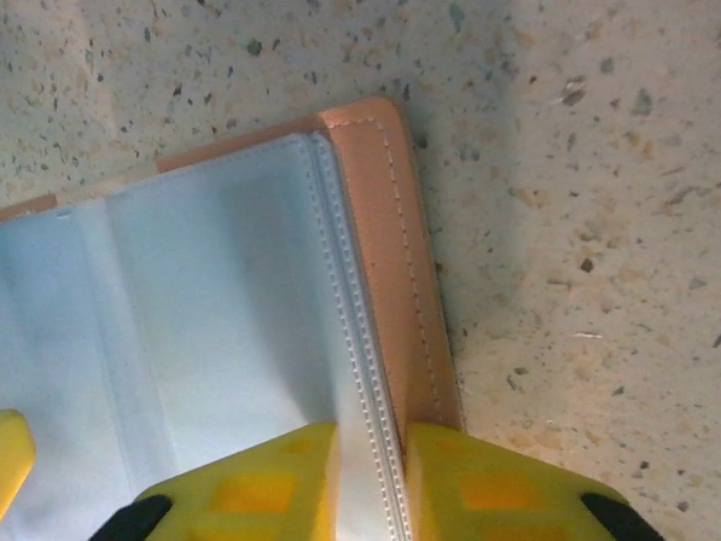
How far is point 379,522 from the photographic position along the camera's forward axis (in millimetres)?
97

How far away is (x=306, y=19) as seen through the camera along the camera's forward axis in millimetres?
91

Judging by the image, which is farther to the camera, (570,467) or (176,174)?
(176,174)

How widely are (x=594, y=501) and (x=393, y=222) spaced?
2.11 inches

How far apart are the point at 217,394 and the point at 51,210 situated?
0.068 m

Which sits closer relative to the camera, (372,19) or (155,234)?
(372,19)

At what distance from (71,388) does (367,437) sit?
0.091 metres

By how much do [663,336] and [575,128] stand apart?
3.6 cm

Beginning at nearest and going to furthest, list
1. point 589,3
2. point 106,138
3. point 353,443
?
point 589,3
point 353,443
point 106,138

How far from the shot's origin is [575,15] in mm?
72

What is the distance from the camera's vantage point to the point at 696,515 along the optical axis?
7.7 centimetres

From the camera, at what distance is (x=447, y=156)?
0.276ft

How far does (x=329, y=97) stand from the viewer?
0.092 metres

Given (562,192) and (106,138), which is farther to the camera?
(106,138)

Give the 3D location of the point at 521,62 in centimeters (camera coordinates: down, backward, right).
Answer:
(-3.4, -7.6, 2.6)

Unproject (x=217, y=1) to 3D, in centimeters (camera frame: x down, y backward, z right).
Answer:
(-5.7, -9.9, -3.0)

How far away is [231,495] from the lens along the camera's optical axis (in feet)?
0.230

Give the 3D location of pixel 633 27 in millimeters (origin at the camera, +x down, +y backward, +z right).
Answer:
(-36, -69, 40)

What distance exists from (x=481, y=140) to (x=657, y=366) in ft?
0.155

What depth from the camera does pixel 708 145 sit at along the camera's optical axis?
6.7cm

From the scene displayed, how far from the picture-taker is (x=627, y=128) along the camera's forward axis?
0.234 feet

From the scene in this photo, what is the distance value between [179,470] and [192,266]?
2.13 inches

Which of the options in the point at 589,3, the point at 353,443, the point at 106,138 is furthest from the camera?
the point at 106,138
